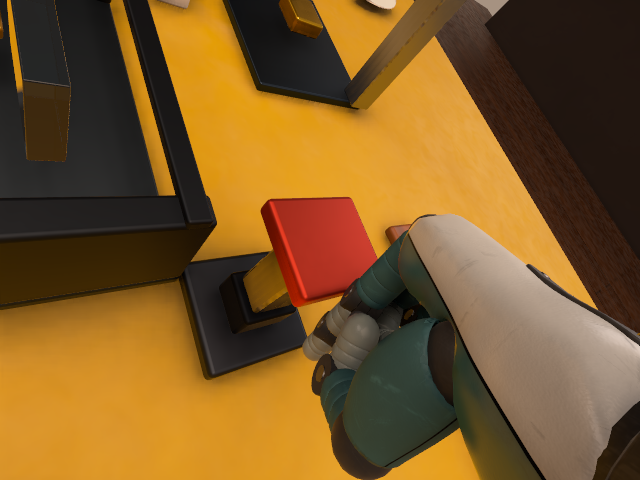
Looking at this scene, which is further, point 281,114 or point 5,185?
point 281,114

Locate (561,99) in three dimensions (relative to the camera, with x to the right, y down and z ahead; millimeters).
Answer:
(2837, -1650, 4267)

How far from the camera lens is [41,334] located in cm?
20.0

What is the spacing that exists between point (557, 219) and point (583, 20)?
2.66 meters

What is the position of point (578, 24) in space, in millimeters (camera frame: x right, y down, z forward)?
(2901, -2419, 4077)

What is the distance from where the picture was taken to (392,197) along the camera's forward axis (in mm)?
448

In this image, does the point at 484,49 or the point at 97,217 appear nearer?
the point at 97,217

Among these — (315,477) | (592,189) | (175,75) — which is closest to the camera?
(315,477)

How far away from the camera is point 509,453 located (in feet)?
0.22

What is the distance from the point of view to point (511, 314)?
80 millimetres

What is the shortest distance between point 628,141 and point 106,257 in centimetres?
508.7

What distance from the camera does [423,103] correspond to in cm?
62.9

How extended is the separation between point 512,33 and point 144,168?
5.65 m

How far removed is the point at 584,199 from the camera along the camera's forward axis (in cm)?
374.5

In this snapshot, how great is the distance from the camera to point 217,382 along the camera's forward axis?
23.9 centimetres

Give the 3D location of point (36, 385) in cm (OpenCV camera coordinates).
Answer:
(-14.8, 7.6, 18.9)

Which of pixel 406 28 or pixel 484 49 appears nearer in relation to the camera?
pixel 406 28

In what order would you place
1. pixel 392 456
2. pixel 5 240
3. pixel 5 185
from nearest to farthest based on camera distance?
pixel 392 456
pixel 5 240
pixel 5 185

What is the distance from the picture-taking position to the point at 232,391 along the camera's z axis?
242 millimetres

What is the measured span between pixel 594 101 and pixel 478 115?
444.1 cm

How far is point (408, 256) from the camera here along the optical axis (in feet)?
0.41

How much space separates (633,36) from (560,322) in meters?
5.29

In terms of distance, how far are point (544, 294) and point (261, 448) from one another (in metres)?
0.21
